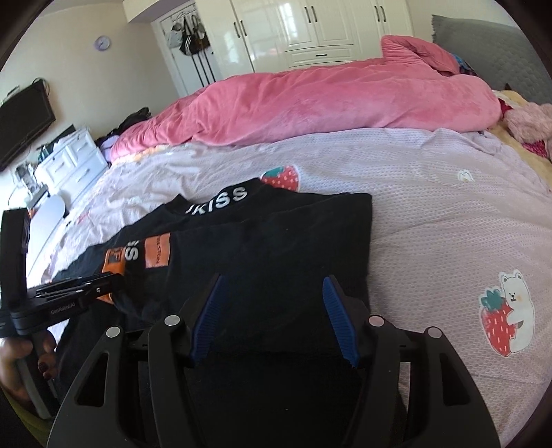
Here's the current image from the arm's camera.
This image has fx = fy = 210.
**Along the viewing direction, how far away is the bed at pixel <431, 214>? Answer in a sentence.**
Relative to the camera, the bed at pixel <431, 214> sits at a depth of 188 mm.

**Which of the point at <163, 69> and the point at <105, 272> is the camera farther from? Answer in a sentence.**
Given the point at <163, 69> and the point at <105, 272>, the farther one from the lens is the point at <163, 69>.

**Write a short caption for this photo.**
Black garment laid out on a bed

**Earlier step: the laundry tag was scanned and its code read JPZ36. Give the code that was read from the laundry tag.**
The laundry tag's code was JPZ36.

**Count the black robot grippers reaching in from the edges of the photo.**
There are two black grippers.

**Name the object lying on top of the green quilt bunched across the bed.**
The bunched quilt is pink, not green.

